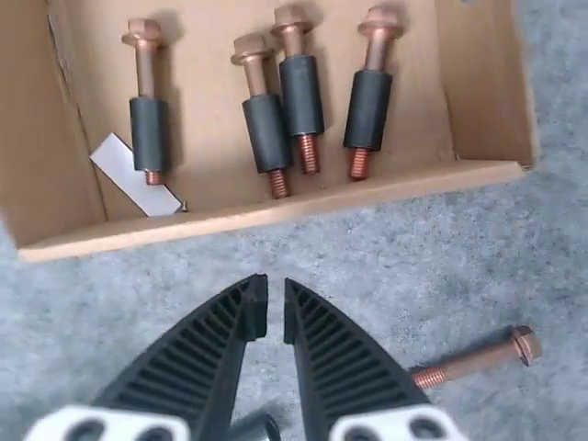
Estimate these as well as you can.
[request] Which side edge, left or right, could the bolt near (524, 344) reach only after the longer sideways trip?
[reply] Left.
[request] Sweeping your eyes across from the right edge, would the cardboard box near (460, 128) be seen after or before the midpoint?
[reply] Before.
